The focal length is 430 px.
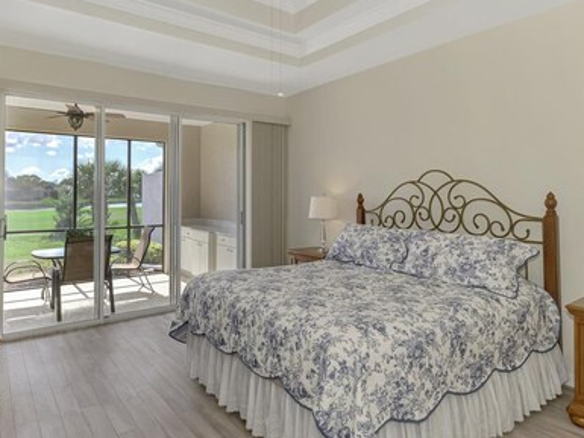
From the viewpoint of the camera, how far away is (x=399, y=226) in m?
4.12

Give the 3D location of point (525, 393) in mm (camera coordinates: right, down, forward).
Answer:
(1412, 1046, 2558)

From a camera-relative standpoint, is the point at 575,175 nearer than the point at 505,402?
No

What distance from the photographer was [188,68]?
450 centimetres

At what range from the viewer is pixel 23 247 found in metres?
4.13

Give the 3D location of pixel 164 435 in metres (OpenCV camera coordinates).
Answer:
(-0.70, 1.20, 2.44)

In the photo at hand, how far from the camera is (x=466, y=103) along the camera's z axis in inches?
137

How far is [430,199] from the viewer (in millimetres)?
3831

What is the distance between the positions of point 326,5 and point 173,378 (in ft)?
10.6

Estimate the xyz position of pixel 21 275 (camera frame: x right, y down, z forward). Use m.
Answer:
(-2.55, 0.52, 4.16)

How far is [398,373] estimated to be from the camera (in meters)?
1.90

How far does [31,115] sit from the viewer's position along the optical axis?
408 cm

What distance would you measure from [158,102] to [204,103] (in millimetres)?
560

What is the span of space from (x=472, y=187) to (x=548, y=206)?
65cm

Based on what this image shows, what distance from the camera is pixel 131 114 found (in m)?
4.59

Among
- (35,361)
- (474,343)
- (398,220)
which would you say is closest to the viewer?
(474,343)

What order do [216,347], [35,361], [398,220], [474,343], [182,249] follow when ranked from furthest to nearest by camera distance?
[182,249] → [398,220] → [35,361] → [216,347] → [474,343]

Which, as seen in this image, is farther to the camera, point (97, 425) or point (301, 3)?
point (301, 3)

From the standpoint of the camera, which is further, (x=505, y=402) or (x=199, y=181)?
(x=199, y=181)

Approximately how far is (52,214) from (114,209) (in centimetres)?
56

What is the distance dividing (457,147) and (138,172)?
328cm

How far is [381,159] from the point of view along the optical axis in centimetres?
430

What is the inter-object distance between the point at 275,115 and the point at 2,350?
148 inches
